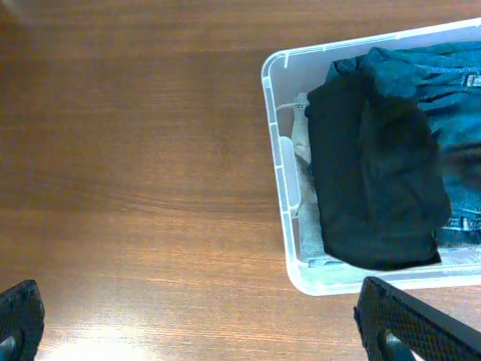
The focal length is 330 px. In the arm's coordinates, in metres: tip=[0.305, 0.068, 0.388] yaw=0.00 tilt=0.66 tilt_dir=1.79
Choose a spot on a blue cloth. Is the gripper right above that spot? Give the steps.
Blue cloth: pixel (475, 113)
Where the gripper would land: (247, 254)
Offset right in the image ≈ 0.271 m
Offset up in the image ≈ 0.168 m
Image right, in the arm's axes = (cos(yaw), sin(yaw)) = (cos(0.00), sin(0.00)) = (1.000, 0.000)
Image up, in the arm's axes = (-sin(yaw), cos(yaw)) = (0.000, 1.000)
Move = offset right · image right + offset up · image up = 0.271 · (1.000, 0.000) + 0.168 · (0.000, 1.000) = (0.271, 0.168) m
Target = tip + move = (0.305, 0.068) + (0.271, 0.168) = (0.576, 0.236) m
Length of the move = √(0.271² + 0.168²) = 0.319 m
Lined up (within 0.02 m)? 0.319 ≥ 0.02, so no
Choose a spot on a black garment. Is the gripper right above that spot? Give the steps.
Black garment: pixel (384, 201)
Where the gripper would land: (247, 254)
Offset right in the image ≈ 0.154 m
Offset up in the image ≈ 0.063 m
Image right, in the arm's axes = (cos(yaw), sin(yaw)) = (cos(0.00), sin(0.00)) = (1.000, 0.000)
Image up, in the arm's axes = (-sin(yaw), cos(yaw)) = (0.000, 1.000)
Move = offset right · image right + offset up · image up = 0.154 · (1.000, 0.000) + 0.063 · (0.000, 1.000) = (0.154, 0.063) m
Target = tip + move = (0.305, 0.068) + (0.154, 0.063) = (0.459, 0.131) m
Length of the move = √(0.154² + 0.063²) = 0.166 m
Lined up (within 0.02 m)? 0.166 ≥ 0.02, so no
